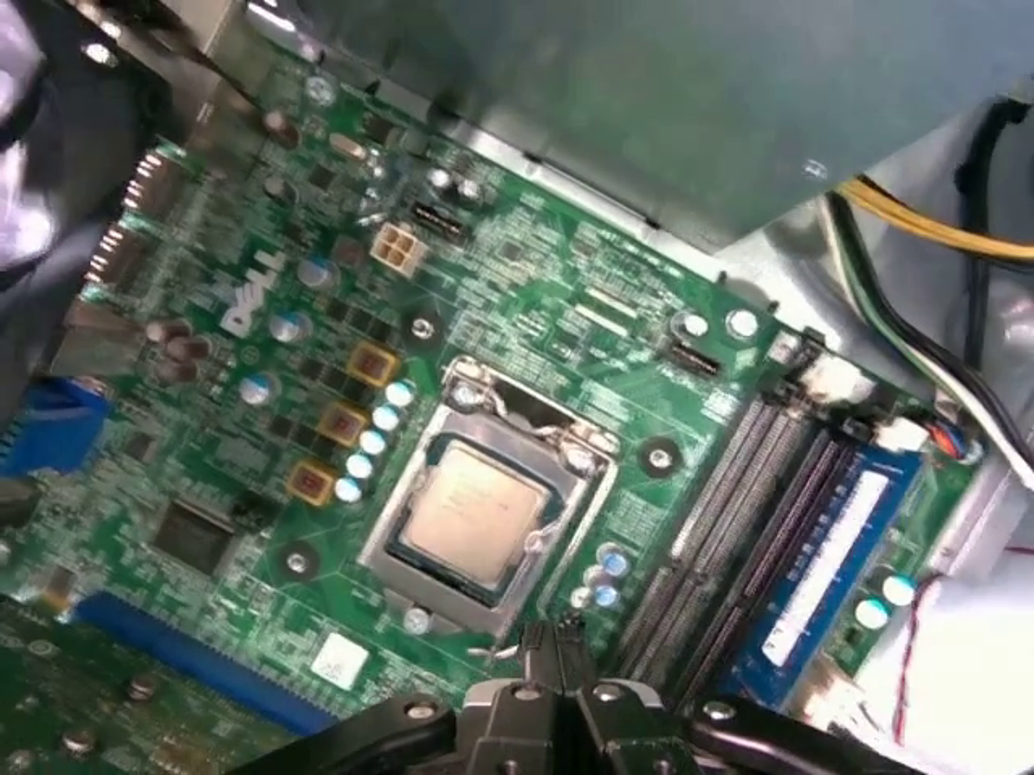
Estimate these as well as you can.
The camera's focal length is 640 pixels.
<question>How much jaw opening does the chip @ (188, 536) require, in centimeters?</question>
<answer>2 centimeters or so.</answer>
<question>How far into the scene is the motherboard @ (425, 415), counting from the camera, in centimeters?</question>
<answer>Around 18 centimeters.</answer>
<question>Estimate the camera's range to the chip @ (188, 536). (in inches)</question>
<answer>Estimated at 7 inches.</answer>
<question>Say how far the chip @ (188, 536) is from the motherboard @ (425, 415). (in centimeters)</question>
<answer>Best guess: 8 centimeters.</answer>
